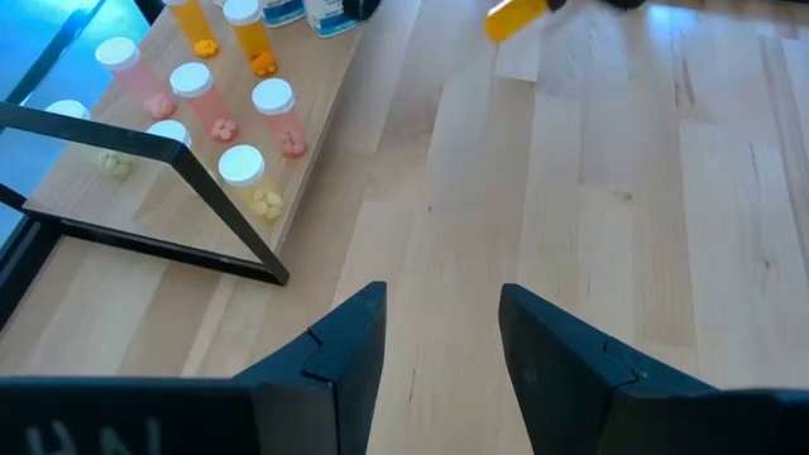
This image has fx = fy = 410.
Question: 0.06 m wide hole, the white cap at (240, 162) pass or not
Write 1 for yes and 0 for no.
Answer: 1

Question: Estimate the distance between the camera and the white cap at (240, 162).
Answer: Around 0.256 m

